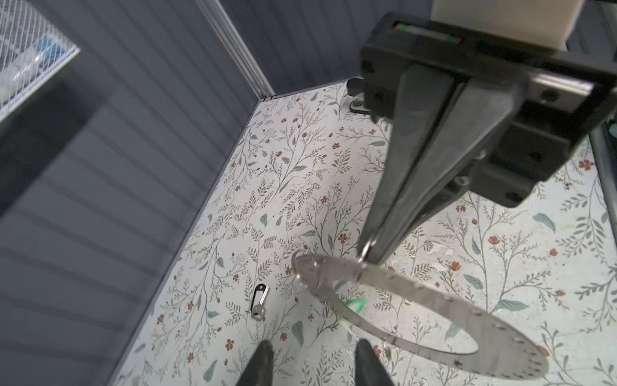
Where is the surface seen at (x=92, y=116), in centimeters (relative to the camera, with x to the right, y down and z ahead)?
(-40.5, -13.3, 50.3)

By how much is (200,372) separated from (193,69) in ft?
2.08

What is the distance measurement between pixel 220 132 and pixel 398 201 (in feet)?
2.37

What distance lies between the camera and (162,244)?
0.61 metres

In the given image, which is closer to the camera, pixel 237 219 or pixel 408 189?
pixel 408 189

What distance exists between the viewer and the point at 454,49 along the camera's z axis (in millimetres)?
114

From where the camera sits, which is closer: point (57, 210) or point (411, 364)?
point (411, 364)

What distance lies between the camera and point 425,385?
10.95 inches

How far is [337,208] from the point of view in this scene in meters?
0.47

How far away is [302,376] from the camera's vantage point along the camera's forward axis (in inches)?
13.37

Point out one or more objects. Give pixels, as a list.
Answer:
- keyring (435, 307)

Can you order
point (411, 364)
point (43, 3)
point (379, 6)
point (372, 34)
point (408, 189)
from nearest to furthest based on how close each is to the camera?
point (408, 189) < point (372, 34) < point (411, 364) < point (43, 3) < point (379, 6)

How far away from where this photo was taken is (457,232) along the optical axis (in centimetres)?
35.3

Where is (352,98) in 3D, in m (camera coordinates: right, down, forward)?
(0.104, -0.205, 0.624)

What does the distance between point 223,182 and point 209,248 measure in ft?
0.59

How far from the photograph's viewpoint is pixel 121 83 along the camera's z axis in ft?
1.79

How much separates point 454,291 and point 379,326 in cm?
10.2

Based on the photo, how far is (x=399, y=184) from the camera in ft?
0.35
